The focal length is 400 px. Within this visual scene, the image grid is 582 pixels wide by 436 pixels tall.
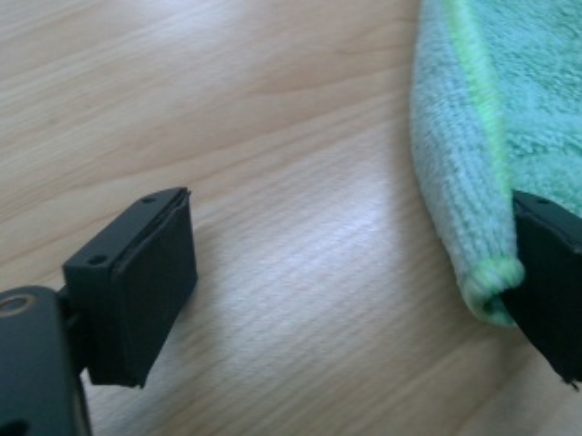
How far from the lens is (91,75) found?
0.430 feet

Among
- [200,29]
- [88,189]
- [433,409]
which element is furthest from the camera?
[200,29]

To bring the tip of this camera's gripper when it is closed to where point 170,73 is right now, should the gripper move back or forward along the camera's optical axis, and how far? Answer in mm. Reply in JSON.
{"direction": "forward", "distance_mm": 20}

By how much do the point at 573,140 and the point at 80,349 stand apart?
0.421 feet

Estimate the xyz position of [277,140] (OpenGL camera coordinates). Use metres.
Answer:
(-0.004, 0.023, -0.119)

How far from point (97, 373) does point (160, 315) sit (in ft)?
0.04

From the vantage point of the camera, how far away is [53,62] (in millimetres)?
134

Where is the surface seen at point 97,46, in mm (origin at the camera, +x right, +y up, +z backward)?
(-65, 58, -136)

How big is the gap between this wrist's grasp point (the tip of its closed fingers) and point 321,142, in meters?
0.03

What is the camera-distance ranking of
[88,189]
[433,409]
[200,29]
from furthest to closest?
1. [200,29]
2. [88,189]
3. [433,409]

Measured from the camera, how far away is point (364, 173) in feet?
0.37

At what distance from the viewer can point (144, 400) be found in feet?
0.30

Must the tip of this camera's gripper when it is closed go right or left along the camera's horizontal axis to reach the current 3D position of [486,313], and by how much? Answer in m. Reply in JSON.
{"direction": "right", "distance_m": 0.025}

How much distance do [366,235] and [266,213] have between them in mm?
28

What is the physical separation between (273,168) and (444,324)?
0.205 feet

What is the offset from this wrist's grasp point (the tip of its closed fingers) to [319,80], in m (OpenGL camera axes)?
(-0.007, 0.046, -0.016)

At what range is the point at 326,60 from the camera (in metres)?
0.13

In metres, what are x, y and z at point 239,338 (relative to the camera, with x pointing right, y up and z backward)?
(-0.012, -0.029, -0.097)

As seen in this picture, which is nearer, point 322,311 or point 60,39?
point 322,311

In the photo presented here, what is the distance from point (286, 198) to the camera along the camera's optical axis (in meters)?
0.11

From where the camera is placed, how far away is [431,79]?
107 mm

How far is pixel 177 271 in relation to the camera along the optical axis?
83 mm

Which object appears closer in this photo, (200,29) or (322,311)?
(322,311)

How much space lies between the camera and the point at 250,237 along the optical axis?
10.7cm

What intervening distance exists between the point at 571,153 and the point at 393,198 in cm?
5.0

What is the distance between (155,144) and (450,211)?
0.09 m
